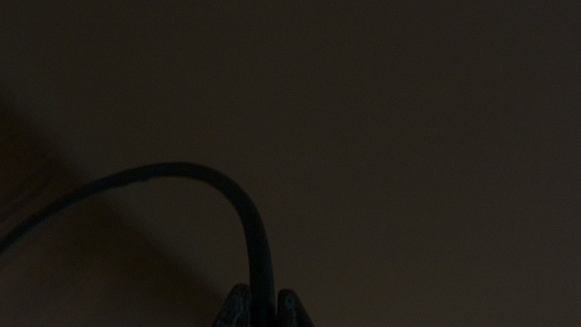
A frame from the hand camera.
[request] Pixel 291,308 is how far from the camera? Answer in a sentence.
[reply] It's roughly 8cm from the lens.
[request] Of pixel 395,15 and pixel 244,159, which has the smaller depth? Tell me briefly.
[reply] Pixel 395,15, by the look of it.
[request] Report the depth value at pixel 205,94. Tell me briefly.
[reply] Depth: 35cm.
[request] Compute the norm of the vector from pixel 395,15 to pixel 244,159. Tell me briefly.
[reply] ~17cm
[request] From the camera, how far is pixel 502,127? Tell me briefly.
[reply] Estimated at 29cm.
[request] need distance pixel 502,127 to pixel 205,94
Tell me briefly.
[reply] approx 22cm
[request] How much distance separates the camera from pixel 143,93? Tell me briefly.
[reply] Approximately 37cm.
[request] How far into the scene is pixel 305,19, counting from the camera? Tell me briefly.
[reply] About 30cm from the camera.
